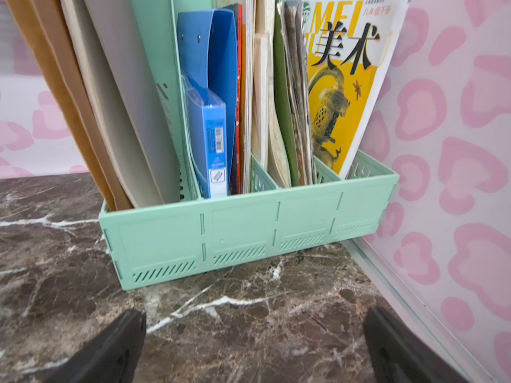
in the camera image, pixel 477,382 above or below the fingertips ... below
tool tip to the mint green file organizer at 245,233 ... 152 millimetres
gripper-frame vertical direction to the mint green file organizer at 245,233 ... down
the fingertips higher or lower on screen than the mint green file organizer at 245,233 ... lower
